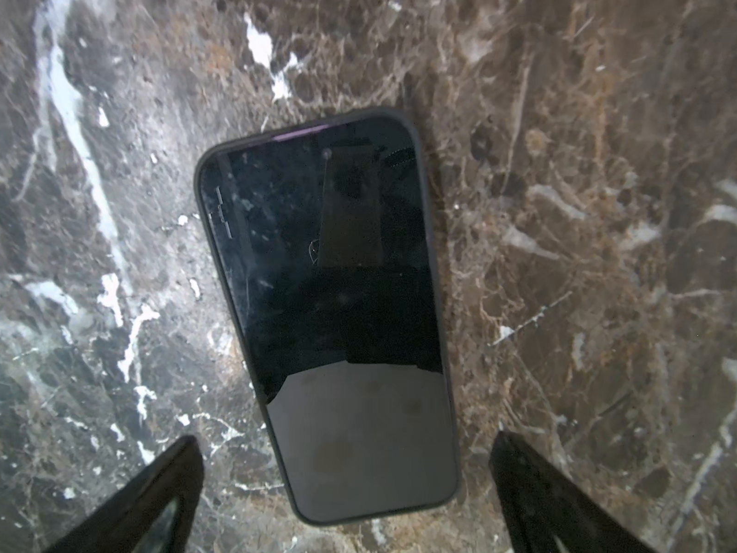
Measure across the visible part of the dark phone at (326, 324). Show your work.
Real size ≈ 7.4 cm
Endpoints: (241, 345), (436, 299)
Size in pixels = √((436 − 241)² + (345 − 299)²) = 200 px
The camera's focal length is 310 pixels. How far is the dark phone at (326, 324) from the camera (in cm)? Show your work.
Distance = focal length × real size ÷ size in pixels = 310 × 7.4 ÷ 200 = 11.5 cm
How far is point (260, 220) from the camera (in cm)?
10.2
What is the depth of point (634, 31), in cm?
9.9
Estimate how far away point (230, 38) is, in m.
0.10
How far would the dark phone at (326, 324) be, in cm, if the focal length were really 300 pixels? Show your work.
Distance = focal length × real size ÷ size in pixels = 300 × 7.4 ÷ 200 = 11.1 cm
